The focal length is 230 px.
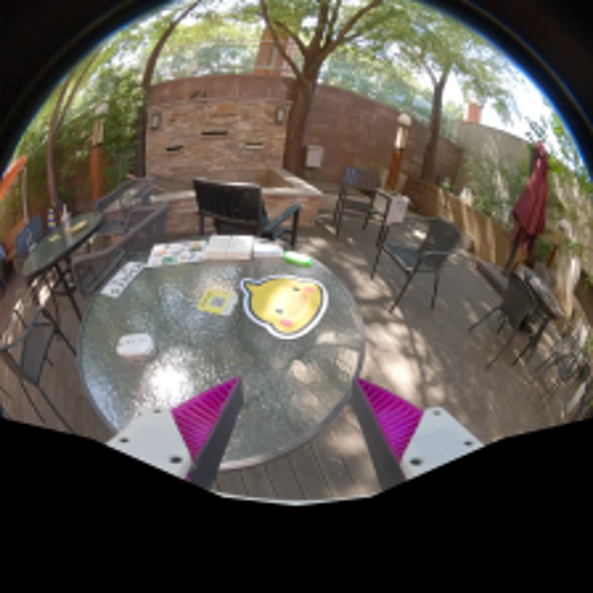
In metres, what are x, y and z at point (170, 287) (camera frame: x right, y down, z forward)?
(-0.355, -0.024, 0.583)

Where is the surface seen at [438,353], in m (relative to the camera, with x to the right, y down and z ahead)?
(1.064, 0.434, 1.471)

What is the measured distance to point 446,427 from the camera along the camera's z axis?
0.077 meters

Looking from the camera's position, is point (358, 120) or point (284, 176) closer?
point (284, 176)

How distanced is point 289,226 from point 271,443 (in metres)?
2.707

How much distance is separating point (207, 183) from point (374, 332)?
57.10 inches

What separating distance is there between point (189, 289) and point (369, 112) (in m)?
5.320

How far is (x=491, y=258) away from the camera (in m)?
3.074

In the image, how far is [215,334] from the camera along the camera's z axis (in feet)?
1.601

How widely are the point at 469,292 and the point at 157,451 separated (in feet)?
10.269

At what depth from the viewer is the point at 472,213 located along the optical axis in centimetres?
330.7

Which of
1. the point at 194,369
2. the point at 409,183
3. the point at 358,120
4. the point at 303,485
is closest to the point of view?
the point at 194,369

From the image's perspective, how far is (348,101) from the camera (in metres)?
3.380

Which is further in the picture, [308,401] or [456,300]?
[456,300]

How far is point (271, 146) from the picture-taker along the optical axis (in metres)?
3.595

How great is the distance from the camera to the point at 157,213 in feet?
2.821

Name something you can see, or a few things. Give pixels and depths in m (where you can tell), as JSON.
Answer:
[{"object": "round glass table", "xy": [186, 398]}, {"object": "brick wall", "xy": [226, 120], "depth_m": 2.985}]

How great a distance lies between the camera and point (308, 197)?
263.4cm
